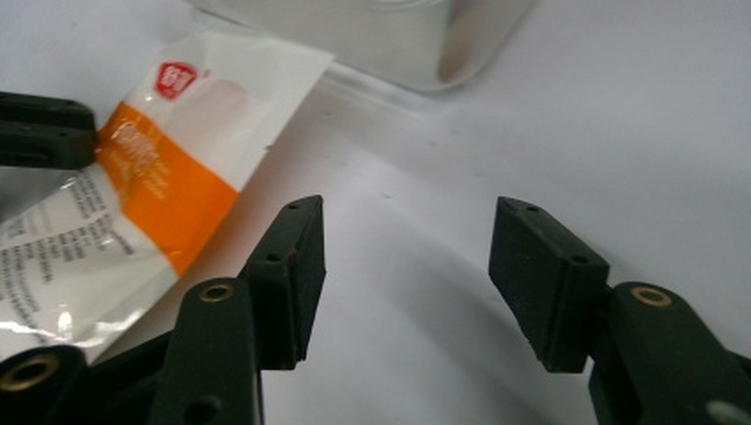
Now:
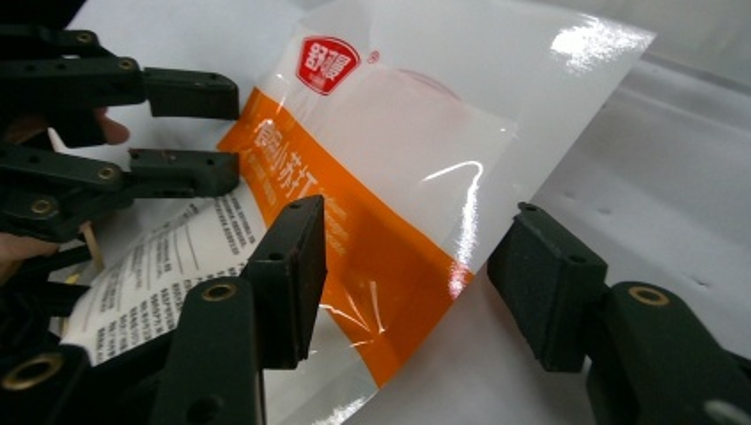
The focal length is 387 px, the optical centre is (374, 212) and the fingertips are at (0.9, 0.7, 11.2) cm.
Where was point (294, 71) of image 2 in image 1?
[152, 87]
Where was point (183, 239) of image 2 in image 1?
[38, 212]
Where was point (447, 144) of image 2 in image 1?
[237, 120]
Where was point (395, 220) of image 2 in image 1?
[212, 178]
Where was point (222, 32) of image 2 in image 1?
[97, 61]
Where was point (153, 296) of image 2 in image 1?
[3, 251]
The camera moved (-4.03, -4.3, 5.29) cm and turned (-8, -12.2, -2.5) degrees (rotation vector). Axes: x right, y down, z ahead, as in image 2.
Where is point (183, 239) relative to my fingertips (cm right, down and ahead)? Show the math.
In image 1: (38, 212)
Lens distortion: small
Corrected for the turn = (38, 212) rotated by (8, 12.2, 2.5) degrees = (160, 150)
Parallax in y = 150 - 239 = -89 px
Pixels from centre = 150 - 212 = -62 px
Depth = (focal length * move down - pixels from centre * move ahead) / parallax = (387 * (-4.3) - (-62) * 5.29) / (-89) = (-1664.1 - (-327.98)) / (-89) = -1336.12 / (-89) = 15.0 cm
Right of the camera = (x - centre x) * depth / focal length = (183 - 374) * 15.0 / 387 = -7.4 cm
Down from the camera = (y - centre y) * depth / focal length = (239 - 212) * 15.0 / 387 = 1.0 cm
Offset = (right, down, depth) - fingertips = (-7.4, 1.0, 15.0) - (0.9, 0.7, 11.2) = (-8.3, 0.3, 3.8) cm
Would closing now pinch that exact spot? no
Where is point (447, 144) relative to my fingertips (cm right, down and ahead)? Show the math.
In image 1: (237, 120)
Lens distortion: small
Corrected for the turn = (237, 120) rotated by (8, 12.2, 2.5) degrees = (326, 62)
Parallax in x = 326 - 447 = -121 px
Pixels from centre = 326 - 374 = -48 px
Depth = (focal length * move right - pixels from centre * move ahead) / parallax = (387 * (-4.03) - (-48) * 5.29) / (-121) = (-1559.61 - (-253.92)) / (-121) = -1305.69 / (-121) = 10.8 cm
Right of the camera = (x - centre x) * depth / focal length = (447 - 374) * 10.8 / 387 = 2.0 cm
Down from the camera = (y - centre y) * depth / focal length = (144 - 212) * 10.8 / 387 = -1.9 cm
Offset = (right, down, depth) - fingertips = (2.0, -1.9, 10.8) - (0.9, 0.7, 11.2) = (1.1, -2.6, -0.4) cm
Would closing now pinch that exact spot? no
